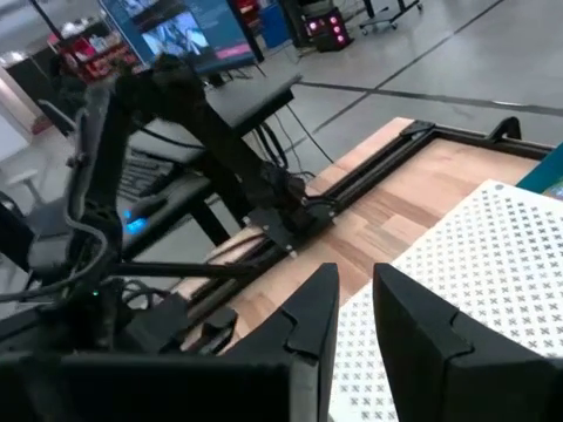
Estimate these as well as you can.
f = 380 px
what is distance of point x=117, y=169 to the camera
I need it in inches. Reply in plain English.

17.0 in from the camera.

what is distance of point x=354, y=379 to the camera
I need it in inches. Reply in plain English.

13.4 in from the camera.

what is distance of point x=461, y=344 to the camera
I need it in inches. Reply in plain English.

2.3 in from the camera.

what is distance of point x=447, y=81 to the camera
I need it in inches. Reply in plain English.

120.6 in from the camera.

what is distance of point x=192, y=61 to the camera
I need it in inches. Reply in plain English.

45.9 in from the camera.

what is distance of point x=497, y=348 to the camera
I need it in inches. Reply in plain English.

2.2 in from the camera.

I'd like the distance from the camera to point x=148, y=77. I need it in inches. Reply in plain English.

The depth is 18.2 in.

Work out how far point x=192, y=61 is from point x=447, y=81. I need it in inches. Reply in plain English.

~102.1 in

